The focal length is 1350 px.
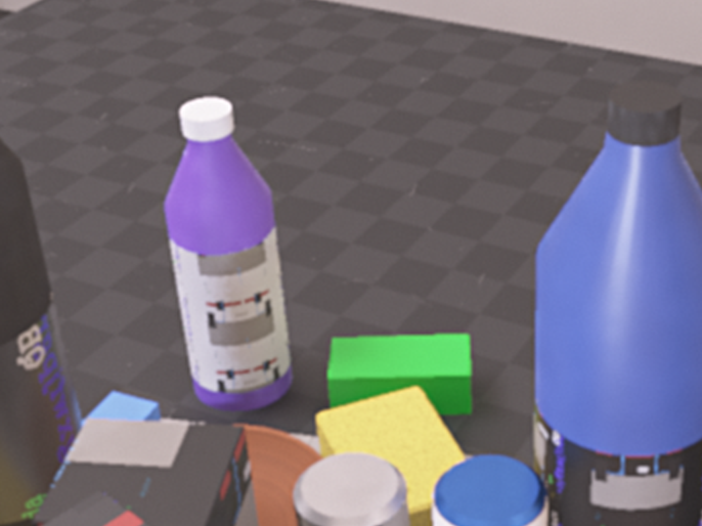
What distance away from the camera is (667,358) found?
0.570 meters

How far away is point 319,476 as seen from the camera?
63.3cm

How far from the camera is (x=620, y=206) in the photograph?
1.825 feet

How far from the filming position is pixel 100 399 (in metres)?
0.918

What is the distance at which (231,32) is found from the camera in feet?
4.745

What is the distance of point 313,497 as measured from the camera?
0.621 meters
